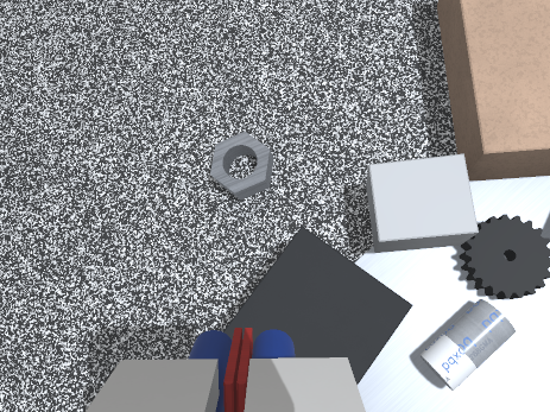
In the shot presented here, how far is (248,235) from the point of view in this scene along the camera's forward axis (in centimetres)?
34.5

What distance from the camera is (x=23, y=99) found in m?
0.398

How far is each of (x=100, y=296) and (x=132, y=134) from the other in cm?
12.2

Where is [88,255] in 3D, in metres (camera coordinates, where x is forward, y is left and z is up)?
(0.359, 0.135, -0.036)

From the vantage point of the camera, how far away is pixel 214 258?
0.345 metres

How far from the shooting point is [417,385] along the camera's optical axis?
307 millimetres

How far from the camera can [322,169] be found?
0.349 m

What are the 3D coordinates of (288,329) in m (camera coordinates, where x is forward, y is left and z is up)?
(0.268, -0.007, -0.066)

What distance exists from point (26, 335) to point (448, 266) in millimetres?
294

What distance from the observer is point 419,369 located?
0.309 meters

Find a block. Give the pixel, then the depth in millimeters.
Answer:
(421, 203), 283 millimeters

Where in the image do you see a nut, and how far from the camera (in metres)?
[238, 150], 0.348 metres

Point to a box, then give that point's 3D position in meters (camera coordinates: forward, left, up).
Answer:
(511,62), at (0.284, -0.135, 0.082)

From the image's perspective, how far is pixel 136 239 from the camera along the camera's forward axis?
0.357 m

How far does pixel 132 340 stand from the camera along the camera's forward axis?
1.116 feet

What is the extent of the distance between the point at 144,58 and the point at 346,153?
179mm

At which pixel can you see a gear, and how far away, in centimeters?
[518, 253], 29.8 centimeters

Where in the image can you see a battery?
(467, 343)
